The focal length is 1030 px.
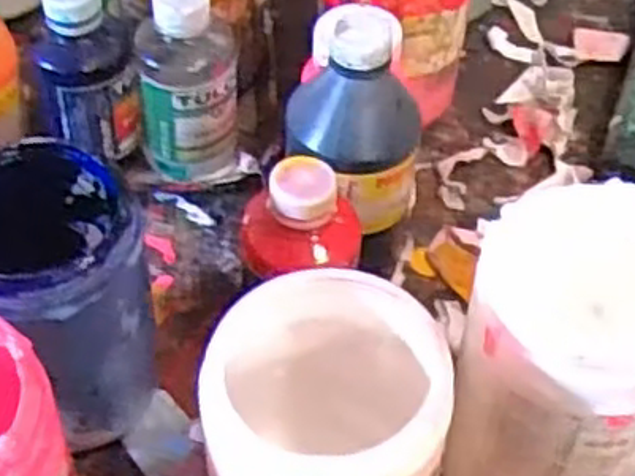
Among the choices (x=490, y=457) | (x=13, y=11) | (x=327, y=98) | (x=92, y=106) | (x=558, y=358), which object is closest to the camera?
(x=558, y=358)

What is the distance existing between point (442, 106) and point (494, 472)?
0.956 feet

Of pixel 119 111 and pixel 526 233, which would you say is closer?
pixel 526 233

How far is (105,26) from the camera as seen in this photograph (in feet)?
2.001

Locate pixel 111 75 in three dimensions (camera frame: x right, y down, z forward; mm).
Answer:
(-125, -99, 617)

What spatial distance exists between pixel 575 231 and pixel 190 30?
268mm

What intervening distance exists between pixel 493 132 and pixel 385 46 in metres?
0.220

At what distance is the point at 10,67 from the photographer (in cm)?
61.6

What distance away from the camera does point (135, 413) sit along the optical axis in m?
0.537

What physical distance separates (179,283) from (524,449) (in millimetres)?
247

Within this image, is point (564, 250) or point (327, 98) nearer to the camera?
point (564, 250)

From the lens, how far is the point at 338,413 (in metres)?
0.497

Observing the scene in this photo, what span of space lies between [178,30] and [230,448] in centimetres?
29.3

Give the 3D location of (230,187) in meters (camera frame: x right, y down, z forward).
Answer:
(-0.057, -0.033, 0.666)

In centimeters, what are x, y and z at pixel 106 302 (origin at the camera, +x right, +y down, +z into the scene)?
(-9.3, 2.9, 45.4)

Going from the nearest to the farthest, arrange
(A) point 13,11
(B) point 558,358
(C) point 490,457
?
(B) point 558,358 → (C) point 490,457 → (A) point 13,11

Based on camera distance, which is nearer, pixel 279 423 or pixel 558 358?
pixel 558 358

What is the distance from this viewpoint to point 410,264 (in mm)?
635

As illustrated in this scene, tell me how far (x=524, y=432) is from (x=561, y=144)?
297 millimetres

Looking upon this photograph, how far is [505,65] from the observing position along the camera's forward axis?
2.520ft

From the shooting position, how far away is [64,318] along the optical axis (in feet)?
1.432

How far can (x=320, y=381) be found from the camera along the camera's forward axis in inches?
18.86

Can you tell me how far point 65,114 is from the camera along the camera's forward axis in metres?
0.609
